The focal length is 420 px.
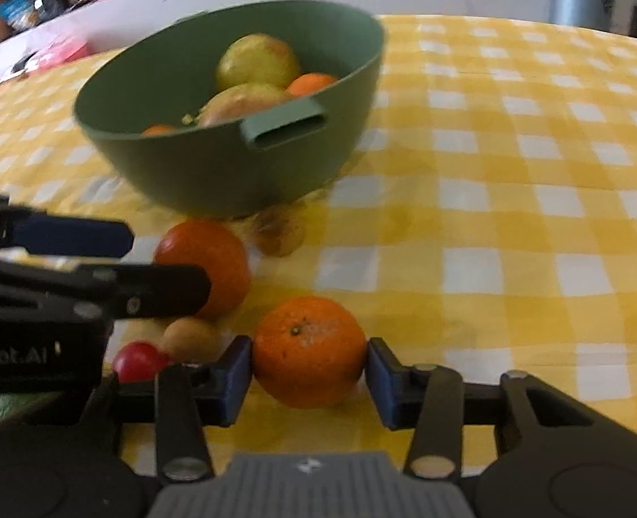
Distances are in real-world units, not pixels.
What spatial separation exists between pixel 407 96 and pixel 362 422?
0.25 m

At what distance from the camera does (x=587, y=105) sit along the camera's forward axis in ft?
0.95

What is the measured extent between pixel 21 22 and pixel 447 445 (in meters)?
2.49

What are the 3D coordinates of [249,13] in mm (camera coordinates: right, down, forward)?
(-54, -192, 288)

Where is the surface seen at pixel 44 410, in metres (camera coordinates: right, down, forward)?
(-0.063, 0.036, 0.078)

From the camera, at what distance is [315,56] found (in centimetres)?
29.0

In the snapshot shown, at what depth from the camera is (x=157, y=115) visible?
0.29 meters

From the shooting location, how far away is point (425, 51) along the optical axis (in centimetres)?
37.1

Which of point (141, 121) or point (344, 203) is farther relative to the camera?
point (141, 121)

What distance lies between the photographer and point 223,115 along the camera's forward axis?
0.745 ft

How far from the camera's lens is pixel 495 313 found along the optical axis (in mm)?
184

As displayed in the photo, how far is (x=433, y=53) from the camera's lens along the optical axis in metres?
0.36

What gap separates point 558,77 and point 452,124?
0.500 ft

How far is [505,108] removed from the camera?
29.4 centimetres

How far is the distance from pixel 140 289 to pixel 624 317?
0.21 m

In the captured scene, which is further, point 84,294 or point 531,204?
point 531,204

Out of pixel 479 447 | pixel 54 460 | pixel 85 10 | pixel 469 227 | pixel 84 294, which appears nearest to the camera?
pixel 54 460

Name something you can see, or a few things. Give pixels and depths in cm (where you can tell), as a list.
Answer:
- green cucumber (7,406)
- red cherry tomato (139,361): 16.5 cm
- yellow checked cloth (570,217): 21.5 cm
